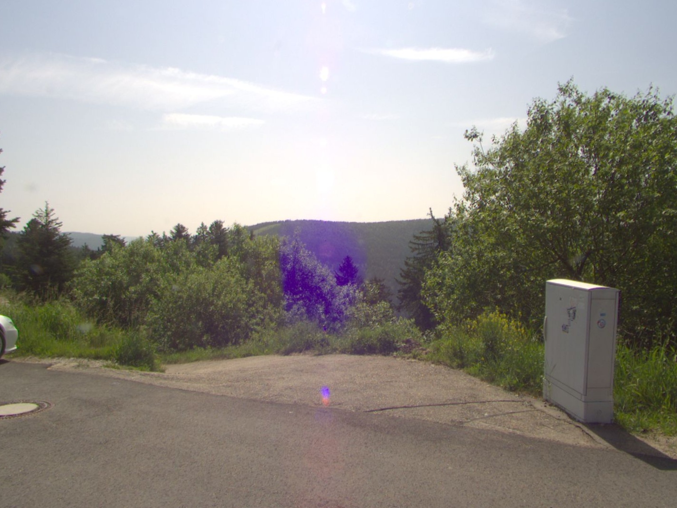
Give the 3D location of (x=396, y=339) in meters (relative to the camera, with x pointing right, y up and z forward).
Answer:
(1.04, -1.50, 8.52)

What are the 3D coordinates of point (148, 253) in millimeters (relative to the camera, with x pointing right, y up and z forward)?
(-9812, 13, 23734)

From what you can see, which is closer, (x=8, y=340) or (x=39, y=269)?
(x=8, y=340)

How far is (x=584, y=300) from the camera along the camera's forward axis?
481 cm

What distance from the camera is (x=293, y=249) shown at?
64.3 feet

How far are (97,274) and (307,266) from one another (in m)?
11.8

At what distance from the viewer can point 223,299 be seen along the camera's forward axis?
14.9 m

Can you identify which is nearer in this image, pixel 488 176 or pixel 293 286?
pixel 488 176

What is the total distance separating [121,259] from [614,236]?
2094 cm

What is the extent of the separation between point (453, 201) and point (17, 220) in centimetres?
1741

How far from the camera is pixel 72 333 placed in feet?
29.7

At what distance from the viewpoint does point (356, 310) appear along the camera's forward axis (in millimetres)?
19080

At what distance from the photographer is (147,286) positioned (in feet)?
71.0

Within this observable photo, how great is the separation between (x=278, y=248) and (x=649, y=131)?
1287cm

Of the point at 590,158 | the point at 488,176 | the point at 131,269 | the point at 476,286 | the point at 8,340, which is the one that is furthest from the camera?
the point at 131,269

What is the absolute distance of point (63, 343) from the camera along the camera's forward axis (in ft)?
26.6

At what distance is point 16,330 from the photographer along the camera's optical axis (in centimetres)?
752

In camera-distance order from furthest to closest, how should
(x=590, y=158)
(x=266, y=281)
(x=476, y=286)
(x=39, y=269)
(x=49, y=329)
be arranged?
(x=39, y=269) > (x=266, y=281) > (x=476, y=286) > (x=590, y=158) > (x=49, y=329)

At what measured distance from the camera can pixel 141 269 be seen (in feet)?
77.9

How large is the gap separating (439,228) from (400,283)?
8.87 m

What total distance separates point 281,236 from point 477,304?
30.0ft

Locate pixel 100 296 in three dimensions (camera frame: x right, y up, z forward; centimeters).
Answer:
(-1210, -206, 2338)

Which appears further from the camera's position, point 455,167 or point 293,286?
point 293,286
